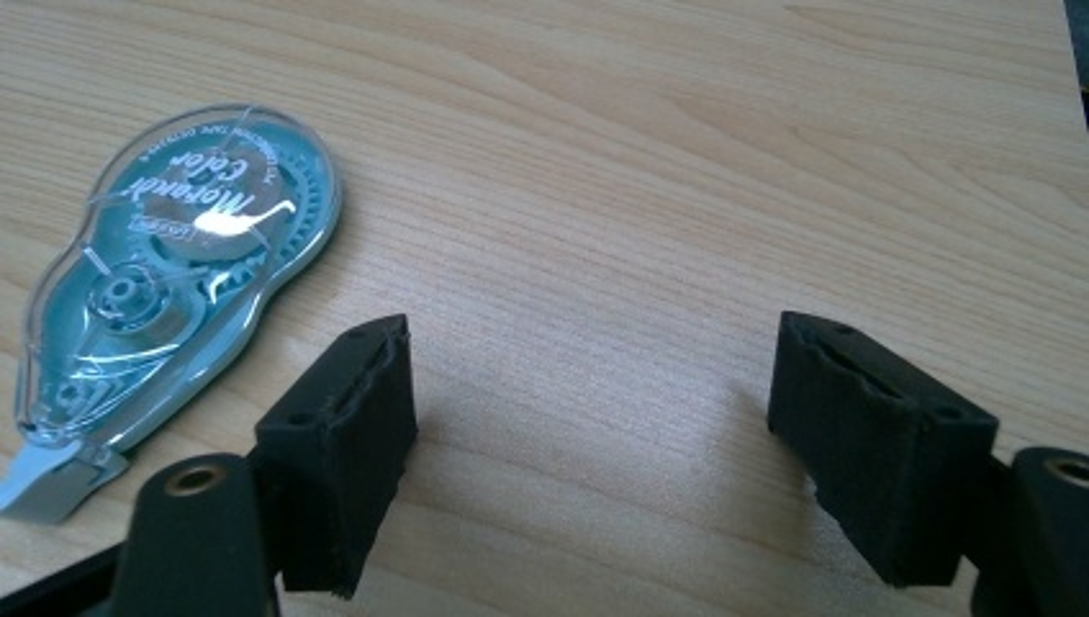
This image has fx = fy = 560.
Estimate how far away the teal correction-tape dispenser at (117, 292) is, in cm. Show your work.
Physical span: about 4.0 cm
Endpoints: (64, 249), (217, 371)
Span in pixels = sqrt((217 - 64)^2 + (371 - 249)^2) = 196 px
Distance = focal length * physical span / span in pixels = 560 * 4.0 / 196 = 11.4 cm
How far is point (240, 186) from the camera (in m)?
0.120
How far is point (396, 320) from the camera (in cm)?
8.9
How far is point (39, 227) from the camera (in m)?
0.133
